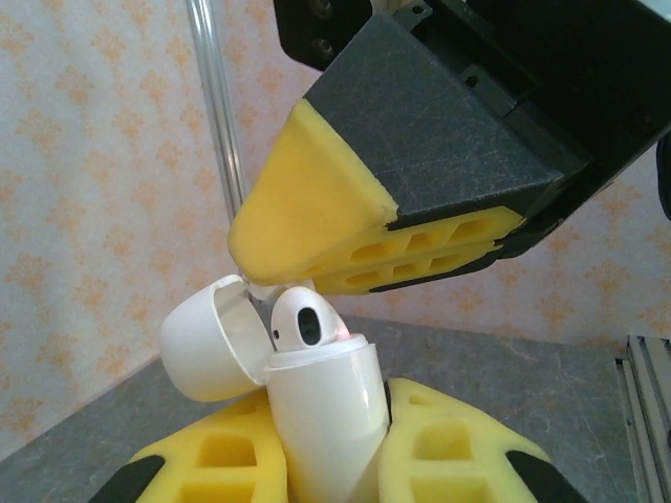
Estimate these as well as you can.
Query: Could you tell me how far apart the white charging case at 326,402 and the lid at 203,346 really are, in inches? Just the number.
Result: 0.9
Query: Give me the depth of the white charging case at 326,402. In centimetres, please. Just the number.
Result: 6.5
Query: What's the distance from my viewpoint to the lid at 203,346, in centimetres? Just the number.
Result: 7.0
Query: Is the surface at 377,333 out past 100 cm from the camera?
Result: no
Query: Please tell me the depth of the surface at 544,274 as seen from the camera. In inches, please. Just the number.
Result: 26.3
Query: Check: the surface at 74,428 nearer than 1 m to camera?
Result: yes
